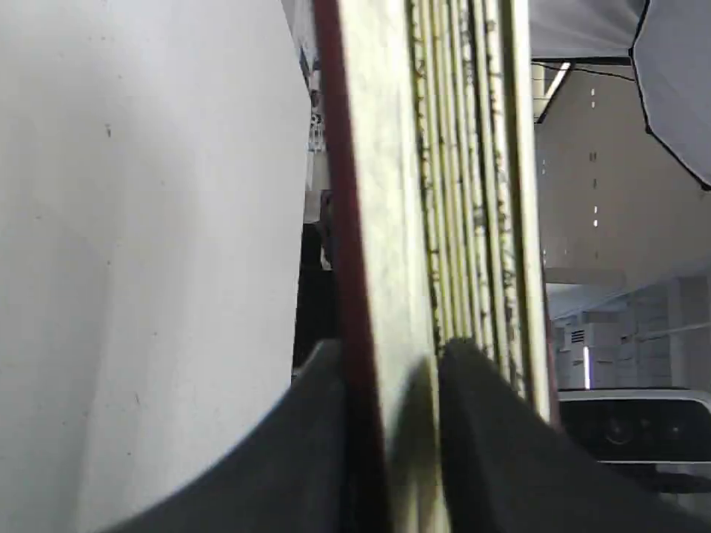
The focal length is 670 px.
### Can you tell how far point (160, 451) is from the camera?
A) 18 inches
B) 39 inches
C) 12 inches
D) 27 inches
C)

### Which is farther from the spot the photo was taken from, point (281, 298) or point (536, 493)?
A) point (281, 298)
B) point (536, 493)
A)

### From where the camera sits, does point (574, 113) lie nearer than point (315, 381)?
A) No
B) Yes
A)

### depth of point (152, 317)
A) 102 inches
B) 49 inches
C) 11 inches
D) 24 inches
C)

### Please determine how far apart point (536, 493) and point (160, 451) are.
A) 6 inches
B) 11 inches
B)

